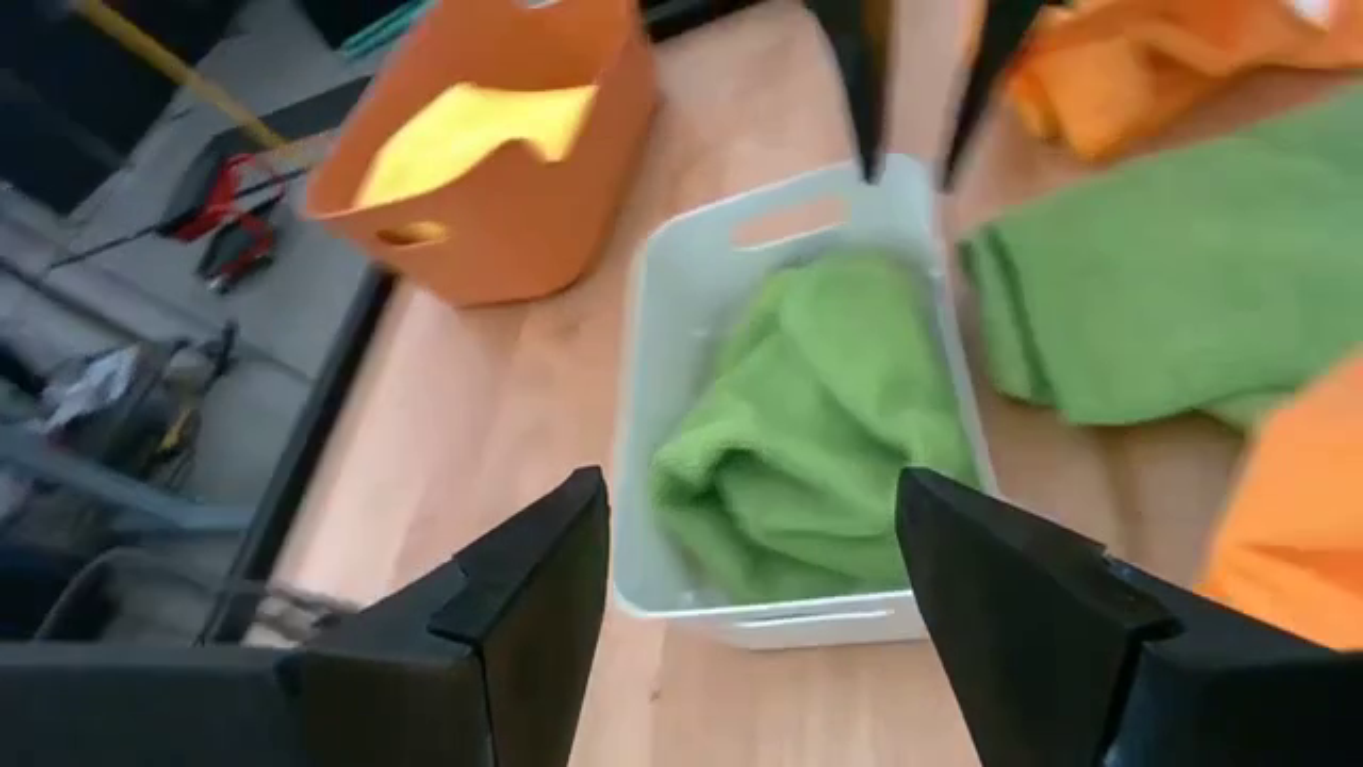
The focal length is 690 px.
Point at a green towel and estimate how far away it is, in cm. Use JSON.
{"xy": [825, 408], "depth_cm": 28.3}
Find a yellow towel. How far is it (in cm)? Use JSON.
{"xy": [475, 118], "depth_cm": 51.5}
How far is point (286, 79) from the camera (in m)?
4.769
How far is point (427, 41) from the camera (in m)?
0.567
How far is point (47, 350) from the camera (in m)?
3.176
